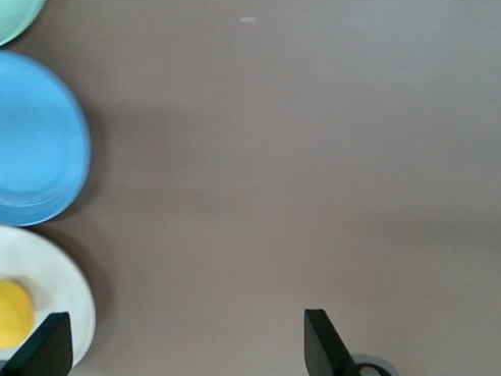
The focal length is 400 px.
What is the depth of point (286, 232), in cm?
45.6
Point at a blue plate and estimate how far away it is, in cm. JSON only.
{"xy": [4, 139], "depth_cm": 45.8}
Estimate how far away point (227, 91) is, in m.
0.421
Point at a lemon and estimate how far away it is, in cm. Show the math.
Position in the image: (2, 307)
Endpoints: (3, 279), (3, 348)
Span in the image = 348 − 279 = 69 px
Real span ≈ 8.0 cm
Depth = focal length × real span ÷ span in the image = 400 × 8.0 ÷ 69 = 46.4 cm
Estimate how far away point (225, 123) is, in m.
0.431
